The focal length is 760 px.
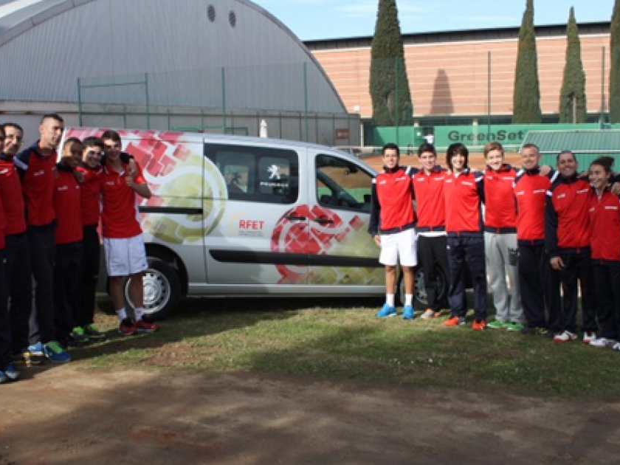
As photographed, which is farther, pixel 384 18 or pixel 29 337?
pixel 384 18

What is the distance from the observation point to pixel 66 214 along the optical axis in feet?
23.7

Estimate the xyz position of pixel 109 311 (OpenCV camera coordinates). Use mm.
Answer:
(-2439, 966, 9237)

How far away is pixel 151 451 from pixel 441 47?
166 ft

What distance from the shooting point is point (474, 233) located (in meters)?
8.06

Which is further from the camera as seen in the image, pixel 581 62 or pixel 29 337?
pixel 581 62

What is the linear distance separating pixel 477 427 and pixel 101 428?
101 inches

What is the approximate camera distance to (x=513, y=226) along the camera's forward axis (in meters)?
7.95

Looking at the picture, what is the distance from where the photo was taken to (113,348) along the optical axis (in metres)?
7.39

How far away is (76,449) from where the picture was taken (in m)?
4.79

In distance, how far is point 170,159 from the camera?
8.67 meters

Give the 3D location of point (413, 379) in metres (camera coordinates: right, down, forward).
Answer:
(0.87, 1.22, 6.34)

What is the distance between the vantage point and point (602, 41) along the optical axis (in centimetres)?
5017

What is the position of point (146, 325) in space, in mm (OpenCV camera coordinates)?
(-1725, 977, 8010)

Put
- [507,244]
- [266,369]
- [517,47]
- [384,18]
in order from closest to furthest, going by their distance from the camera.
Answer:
[266,369] < [507,244] < [384,18] < [517,47]

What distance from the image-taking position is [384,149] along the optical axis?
874 centimetres

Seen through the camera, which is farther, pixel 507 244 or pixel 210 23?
pixel 210 23

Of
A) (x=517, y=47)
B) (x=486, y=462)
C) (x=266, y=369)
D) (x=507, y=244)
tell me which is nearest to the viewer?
(x=486, y=462)

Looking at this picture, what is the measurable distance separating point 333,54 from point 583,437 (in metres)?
52.6

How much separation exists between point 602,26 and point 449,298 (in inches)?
1940

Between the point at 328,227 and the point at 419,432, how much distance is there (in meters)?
4.08

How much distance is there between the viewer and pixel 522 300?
7.93 m

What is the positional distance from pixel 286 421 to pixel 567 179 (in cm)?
392
